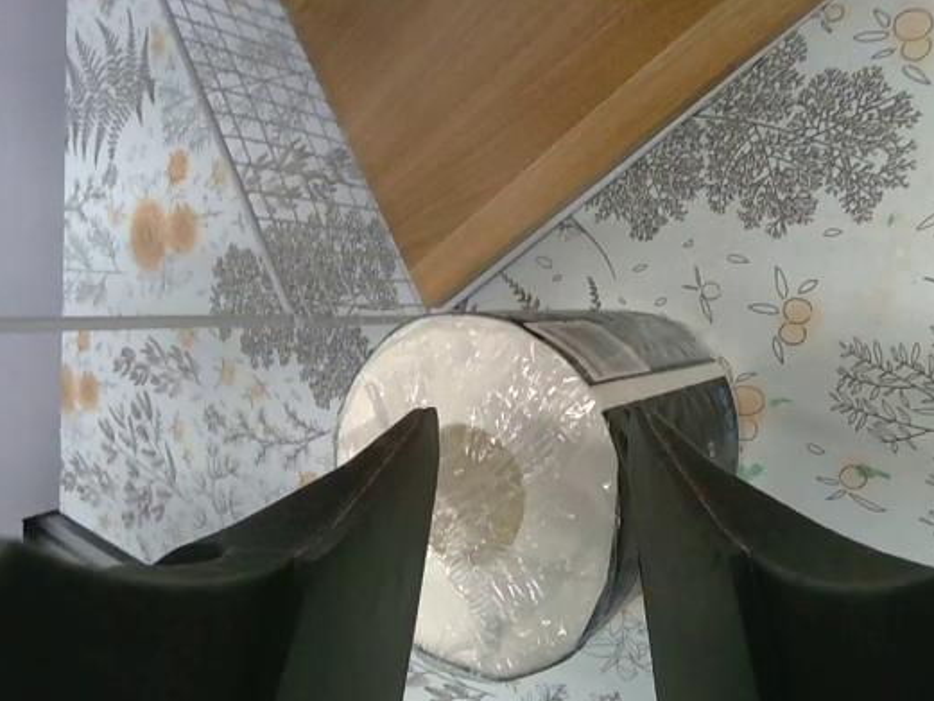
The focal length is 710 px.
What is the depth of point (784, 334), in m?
0.244
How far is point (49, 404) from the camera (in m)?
0.555
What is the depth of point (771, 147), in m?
0.243
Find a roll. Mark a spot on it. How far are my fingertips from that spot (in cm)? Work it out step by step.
Where the fingertips would meet: pixel (531, 427), depth ≈ 14.9 cm
Roll: pixel (531, 562), depth ≈ 17.8 cm
Forward = object depth - fingertip depth = 17.8 - 14.9 = 2.9 cm
Right of the fingertips ≈ 0.0 cm
Down from the fingertips ≈ 3.8 cm
Distance = √(forward² + right² + down²) = √(2.9² + 0.0² + 3.8²) = 4.8 cm
